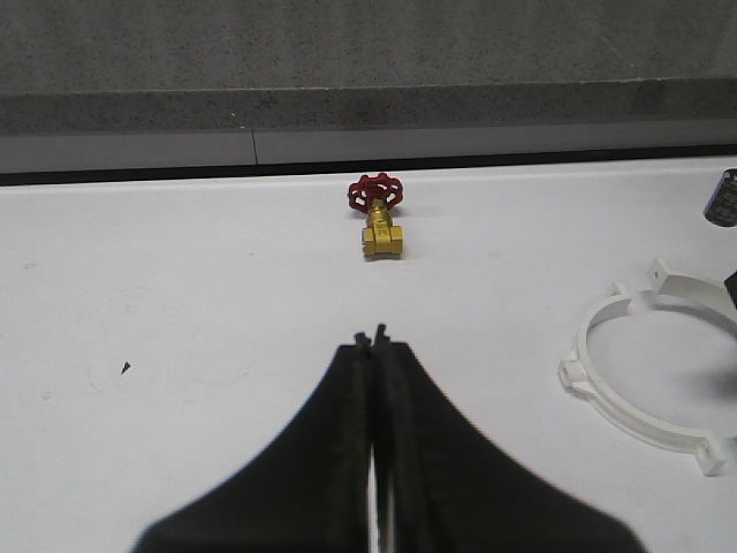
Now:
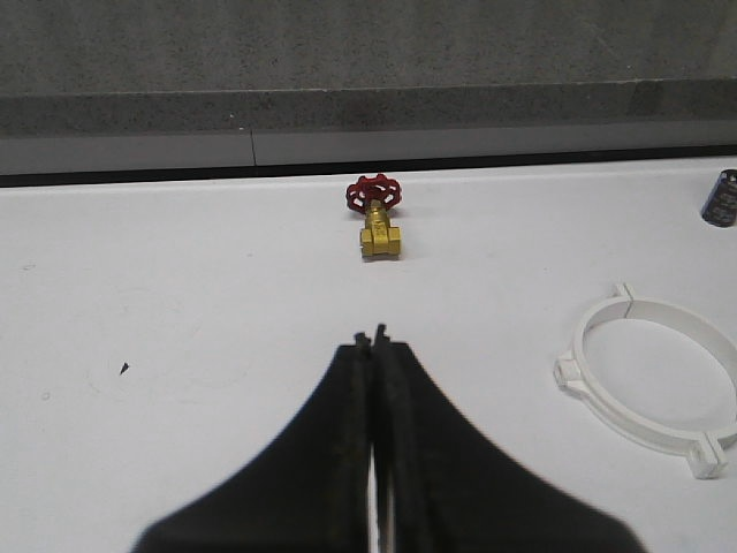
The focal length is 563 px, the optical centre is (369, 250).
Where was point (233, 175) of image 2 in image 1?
[234, 174]
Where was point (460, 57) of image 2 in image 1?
[462, 55]
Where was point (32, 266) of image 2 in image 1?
[33, 265]
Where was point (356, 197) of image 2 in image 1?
[358, 196]
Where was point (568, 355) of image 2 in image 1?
[572, 356]
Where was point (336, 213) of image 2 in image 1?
[338, 212]
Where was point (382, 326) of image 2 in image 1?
[382, 326]
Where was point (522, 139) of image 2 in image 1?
[524, 138]
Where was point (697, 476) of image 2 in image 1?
[706, 473]
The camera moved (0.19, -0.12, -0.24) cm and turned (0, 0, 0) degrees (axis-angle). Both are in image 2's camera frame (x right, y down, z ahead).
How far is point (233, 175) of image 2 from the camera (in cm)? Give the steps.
In image 1: (234, 174)
Lens distortion: small
With the camera's turn undone = (234, 174) rotated by (0, 0, 0) degrees = (234, 174)
Disparity in x = 234 - 233 = 1 px, too small to triangulate
Depth ≈ 58.9 cm
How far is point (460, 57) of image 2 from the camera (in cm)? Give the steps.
In image 1: (462, 55)
Lens distortion: small
With the camera's turn undone = (462, 55) rotated by (0, 0, 0) degrees = (462, 55)
Disparity in x = 462 - 460 = 2 px, too small to triangulate
Depth ≈ 57.9 cm
